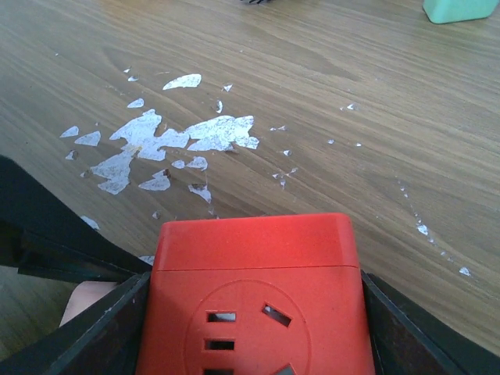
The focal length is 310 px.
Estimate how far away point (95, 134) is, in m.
0.197
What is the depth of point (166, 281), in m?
0.085
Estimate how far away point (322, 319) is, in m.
0.074
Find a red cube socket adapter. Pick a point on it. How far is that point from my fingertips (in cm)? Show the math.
Where the fingertips would meet: pixel (252, 293), depth ≈ 9.6 cm
Red cube socket adapter: pixel (255, 296), depth ≈ 7.9 cm
Forward = object depth − fingertip depth = 7.9 − 9.6 = -1.7 cm
Right of the fingertips ≈ 0.1 cm
Down from the fingertips ≈ -0.5 cm
Total distance = √(forward² + right² + down²) = √((-1.7)² + 0.1² + (-0.5)²) = 1.8 cm
